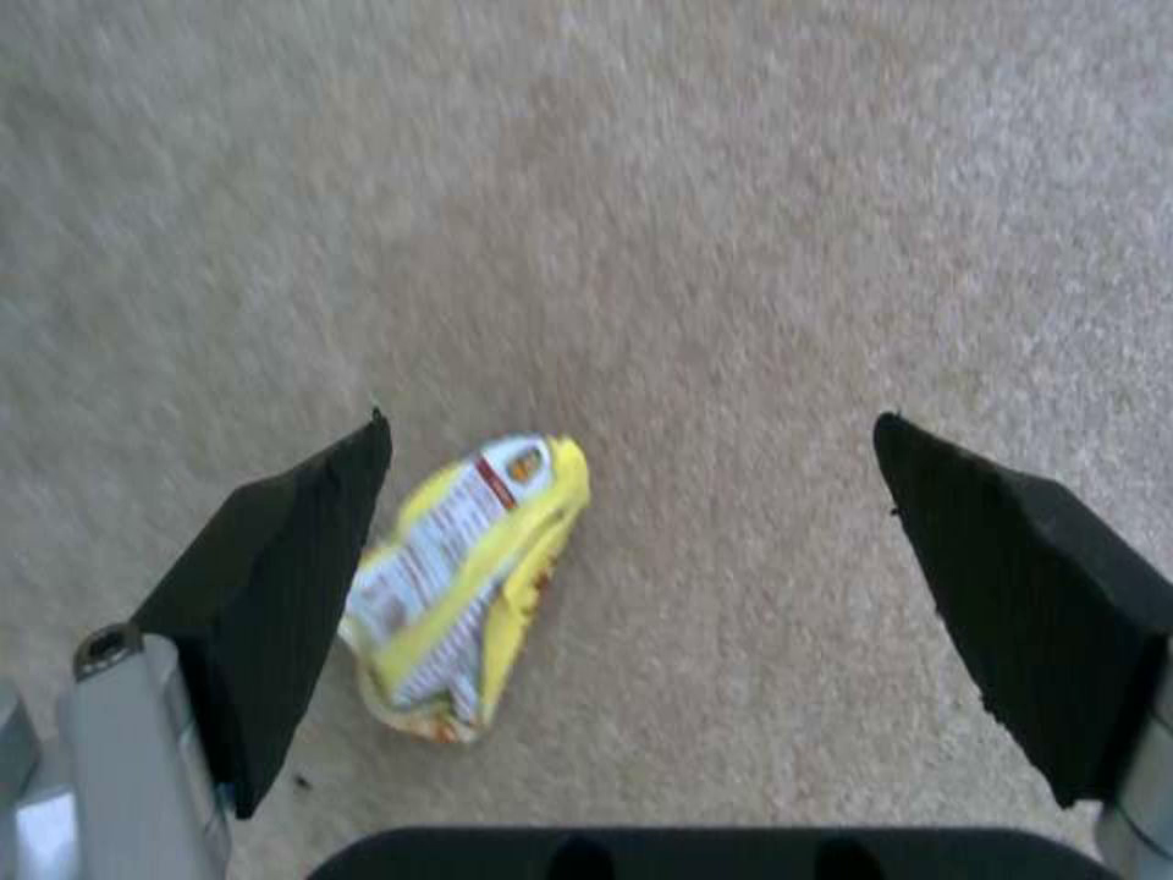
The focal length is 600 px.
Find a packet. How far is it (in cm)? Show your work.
Pixel: (471, 588)
Edges: (384, 540), (536, 606)
Size in pixels = √((536 - 384)² + (606 - 540)²) = 166 px
True size ≈ 5.8 cm
Distance = focal length · true size / size in pixels = 600 · 5.8 / 166 = 21.0 cm
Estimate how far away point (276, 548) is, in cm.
8.3
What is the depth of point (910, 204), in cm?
26.2
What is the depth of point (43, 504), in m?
0.217
